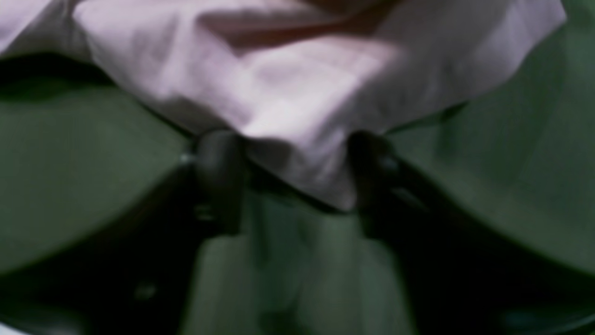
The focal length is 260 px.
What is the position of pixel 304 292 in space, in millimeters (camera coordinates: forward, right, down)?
(104, 3, 51)

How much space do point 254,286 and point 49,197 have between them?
0.363ft

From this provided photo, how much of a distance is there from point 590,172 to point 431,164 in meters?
0.084

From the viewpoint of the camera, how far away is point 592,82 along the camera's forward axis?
0.404 feet

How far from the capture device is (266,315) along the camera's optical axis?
4.11 inches

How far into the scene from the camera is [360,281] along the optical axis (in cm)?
10.3

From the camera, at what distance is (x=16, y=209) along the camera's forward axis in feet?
0.400

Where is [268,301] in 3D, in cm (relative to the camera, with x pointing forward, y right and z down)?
(10.5, -1.2, 5.5)

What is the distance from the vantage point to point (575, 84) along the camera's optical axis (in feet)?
0.405

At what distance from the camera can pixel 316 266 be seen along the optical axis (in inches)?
4.10

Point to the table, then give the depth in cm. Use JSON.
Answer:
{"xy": [69, 153], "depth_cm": 12.5}

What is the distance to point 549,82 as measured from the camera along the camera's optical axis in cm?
12.4

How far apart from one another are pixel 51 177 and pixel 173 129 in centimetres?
7.3

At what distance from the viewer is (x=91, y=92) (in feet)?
0.415

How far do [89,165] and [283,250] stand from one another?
0.343 ft
